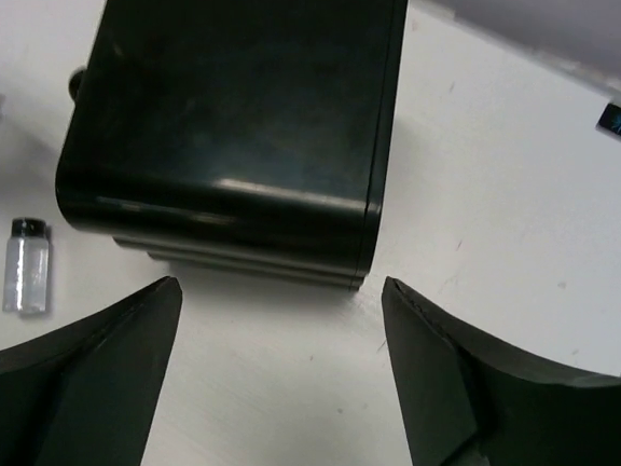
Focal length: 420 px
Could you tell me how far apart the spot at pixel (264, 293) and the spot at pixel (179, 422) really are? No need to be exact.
140 mm
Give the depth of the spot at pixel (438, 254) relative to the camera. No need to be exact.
396 mm
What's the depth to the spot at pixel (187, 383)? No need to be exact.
385 mm
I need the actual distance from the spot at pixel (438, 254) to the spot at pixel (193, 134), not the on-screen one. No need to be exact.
256 mm
